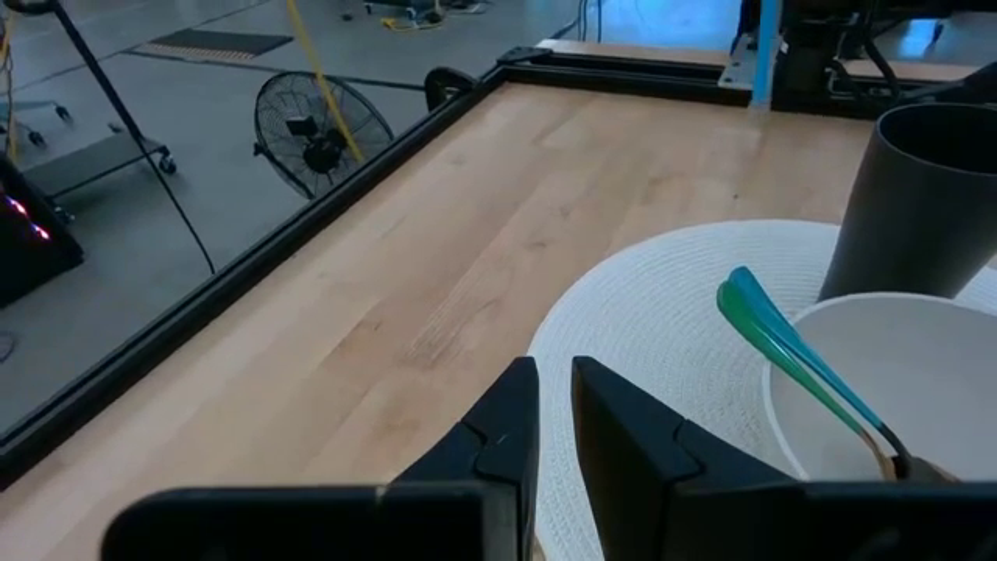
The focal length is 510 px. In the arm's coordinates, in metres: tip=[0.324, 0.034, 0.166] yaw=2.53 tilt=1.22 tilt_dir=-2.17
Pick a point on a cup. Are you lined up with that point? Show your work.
Cup: pixel (915, 246)
Going straight down, the gripper lands: below the picture
Gap right in the picture ≈ 0.194 m
Gap up in the picture ≈ 0.133 m
Picture right, in the arm's axes = (cos(yaw), sin(yaw)) = (cos(2.53), sin(2.53)) = (-0.819, 0.574)
Picture up, in the arm's axes = (-sin(yaw), cos(yaw)) = (-0.574, -0.819)
Move = gap right × picture right + gap up × picture up = 0.194 × (-0.819, 0.574) + 0.133 × (-0.574, -0.819) = (-0.235, 0.002) m
Goal = tip + move = (0.324, 0.034) + (-0.235, 0.002) = (0.089, 0.036) m
Distance to move = √((-0.235)² + 0.002²) = 0.235 m
Lined up (within 0.02 m)? 0.235 ≥ 0.02, so no
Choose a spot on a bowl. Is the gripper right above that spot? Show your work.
Bowl: pixel (905, 343)
Going straight down, the gripper lands: below the picture
Gap right in the picture ≈ 0.186 m
Gap up in the picture ≈ 0.101 m
Picture right, in the arm's axes = (cos(yaw), sin(yaw)) = (cos(2.53), sin(2.53)) = (-0.819, 0.574)
Picture up, in the arm's axes = (-sin(yaw), cos(yaw)) = (-0.574, -0.819)
Move = gap right × picture right + gap up × picture up = 0.186 × (-0.819, 0.574) + 0.101 × (-0.574, -0.819) = (-0.210, 0.024) m
Goal = tip + move = (0.324, 0.034) + (-0.210, 0.024) = (0.114, 0.058) m
Distance to move = √((-0.210)² + 0.024²) = 0.211 m
Lined up (within 0.02 m)? 0.211 ≥ 0.02, so no
